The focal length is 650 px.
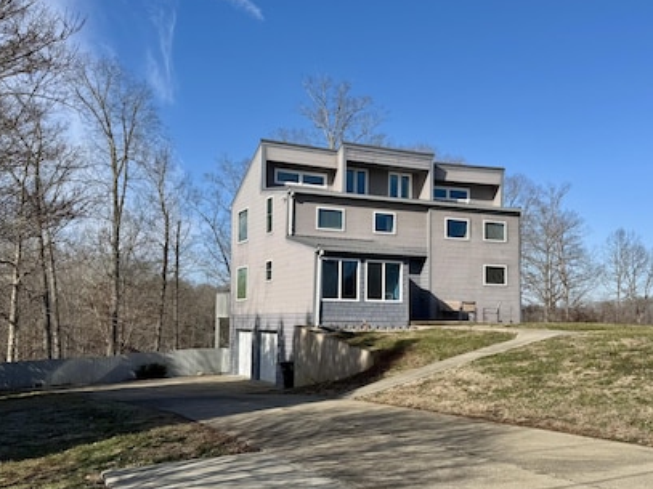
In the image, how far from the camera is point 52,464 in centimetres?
821

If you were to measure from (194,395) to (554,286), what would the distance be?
33.4 m

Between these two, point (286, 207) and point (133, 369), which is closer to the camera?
point (286, 207)

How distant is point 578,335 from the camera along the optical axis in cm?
1667

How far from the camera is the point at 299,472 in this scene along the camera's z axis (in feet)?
22.7

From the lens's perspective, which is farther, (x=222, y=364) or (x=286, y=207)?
(x=222, y=364)

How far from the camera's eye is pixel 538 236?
4636cm

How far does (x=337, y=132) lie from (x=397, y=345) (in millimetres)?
26272

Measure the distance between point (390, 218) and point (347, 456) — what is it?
19.6m

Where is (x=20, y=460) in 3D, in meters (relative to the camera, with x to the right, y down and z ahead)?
(-3.94, 2.80, 8.54)

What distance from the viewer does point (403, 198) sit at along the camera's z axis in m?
28.6

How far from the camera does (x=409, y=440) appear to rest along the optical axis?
28.2ft

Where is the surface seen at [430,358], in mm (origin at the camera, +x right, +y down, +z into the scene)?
(2694, 2936, 16479)

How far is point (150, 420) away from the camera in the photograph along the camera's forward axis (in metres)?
11.5

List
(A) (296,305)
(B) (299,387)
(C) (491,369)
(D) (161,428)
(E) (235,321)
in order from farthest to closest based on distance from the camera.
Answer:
1. (E) (235,321)
2. (A) (296,305)
3. (B) (299,387)
4. (C) (491,369)
5. (D) (161,428)

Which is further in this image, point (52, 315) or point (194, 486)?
point (52, 315)

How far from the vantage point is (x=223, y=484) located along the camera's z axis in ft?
21.4

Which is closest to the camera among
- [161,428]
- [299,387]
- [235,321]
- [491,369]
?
[161,428]

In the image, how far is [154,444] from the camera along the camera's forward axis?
9040 millimetres

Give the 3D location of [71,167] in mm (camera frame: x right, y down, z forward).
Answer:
(-2478, -746, 6510)

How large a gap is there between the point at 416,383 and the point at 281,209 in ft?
44.4

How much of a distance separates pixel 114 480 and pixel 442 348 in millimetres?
11494

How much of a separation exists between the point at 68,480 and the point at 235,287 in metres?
24.3
